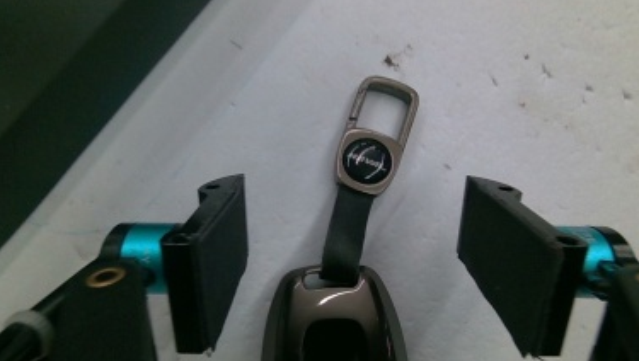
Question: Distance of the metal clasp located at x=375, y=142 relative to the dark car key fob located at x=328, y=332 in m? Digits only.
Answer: 0.060

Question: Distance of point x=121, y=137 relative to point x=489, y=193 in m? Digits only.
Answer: 0.118

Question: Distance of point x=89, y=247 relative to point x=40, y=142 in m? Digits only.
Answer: 0.036

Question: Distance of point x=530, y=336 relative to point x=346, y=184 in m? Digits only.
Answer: 0.063

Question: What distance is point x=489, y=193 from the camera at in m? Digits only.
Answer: 0.086

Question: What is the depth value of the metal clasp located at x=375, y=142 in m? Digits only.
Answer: 0.121

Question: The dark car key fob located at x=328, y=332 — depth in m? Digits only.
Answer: 0.099

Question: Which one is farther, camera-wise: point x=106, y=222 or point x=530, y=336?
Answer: point x=106, y=222

